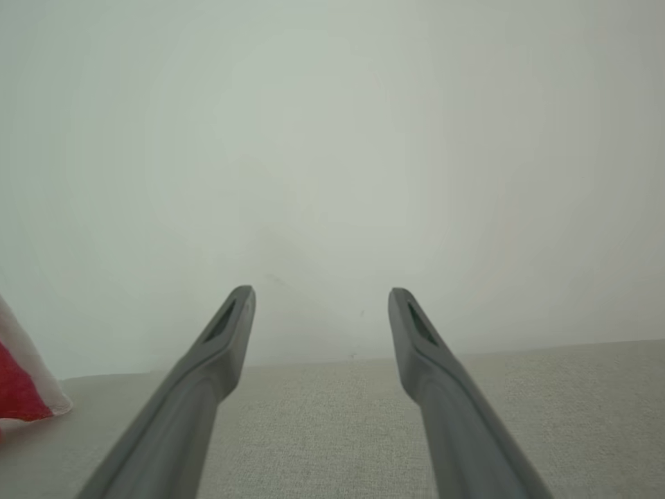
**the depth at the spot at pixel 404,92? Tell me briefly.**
Somewhere near 559 millimeters.

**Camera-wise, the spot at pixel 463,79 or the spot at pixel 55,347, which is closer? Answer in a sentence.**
That's the spot at pixel 463,79.

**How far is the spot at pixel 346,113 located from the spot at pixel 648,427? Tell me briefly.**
Straight line: 545 millimeters.

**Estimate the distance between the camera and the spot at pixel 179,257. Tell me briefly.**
Estimated at 688 millimeters.

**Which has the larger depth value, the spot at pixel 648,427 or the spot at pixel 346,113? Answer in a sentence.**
The spot at pixel 346,113 is the more distant one.

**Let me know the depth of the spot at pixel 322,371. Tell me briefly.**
Approximately 463 millimeters.

